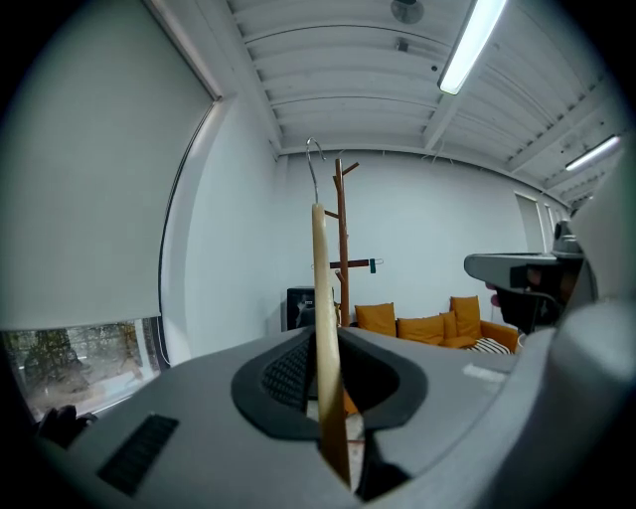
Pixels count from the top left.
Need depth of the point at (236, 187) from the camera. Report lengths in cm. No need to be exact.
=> 101 cm
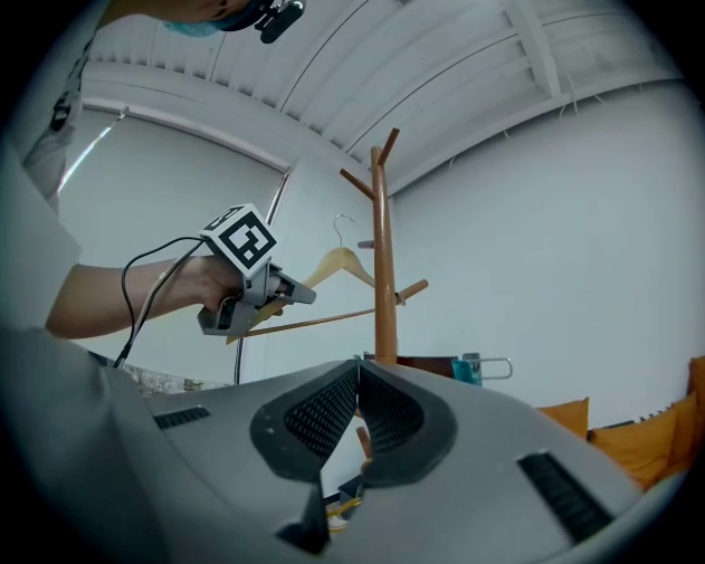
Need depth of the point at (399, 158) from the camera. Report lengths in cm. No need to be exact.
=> 145 cm
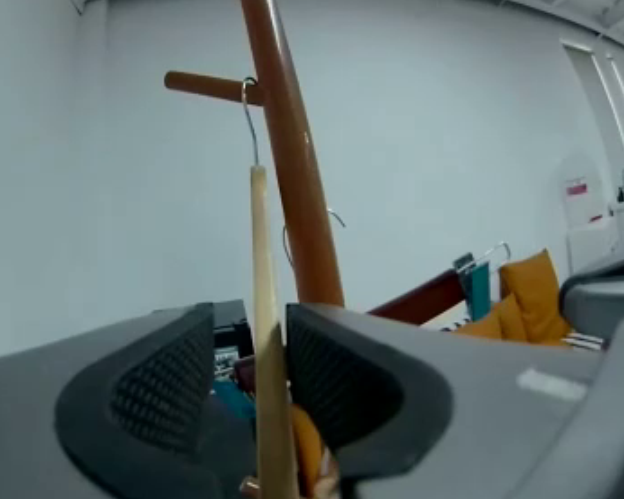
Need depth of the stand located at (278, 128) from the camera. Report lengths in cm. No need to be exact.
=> 18 cm
